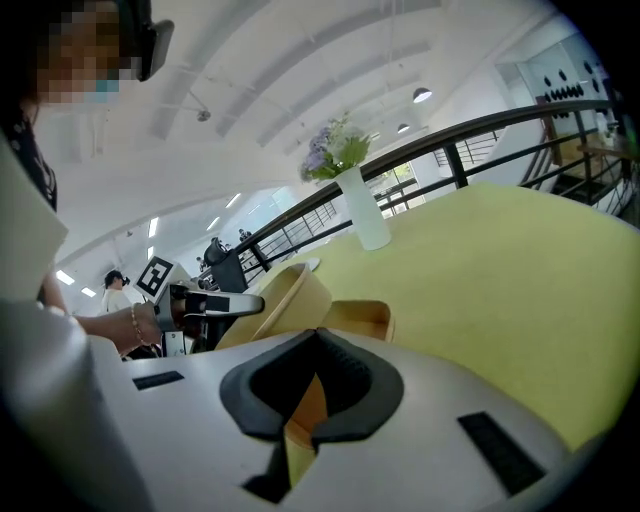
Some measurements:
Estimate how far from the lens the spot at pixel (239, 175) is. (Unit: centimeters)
323.2 centimeters, roughly.
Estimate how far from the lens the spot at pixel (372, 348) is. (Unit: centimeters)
7.4 centimeters, roughly.
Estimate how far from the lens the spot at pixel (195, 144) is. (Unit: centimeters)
226.6 centimeters, roughly.
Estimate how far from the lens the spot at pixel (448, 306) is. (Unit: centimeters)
16.0 centimeters, roughly.
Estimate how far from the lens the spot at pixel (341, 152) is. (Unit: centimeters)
31.3 centimeters, roughly.
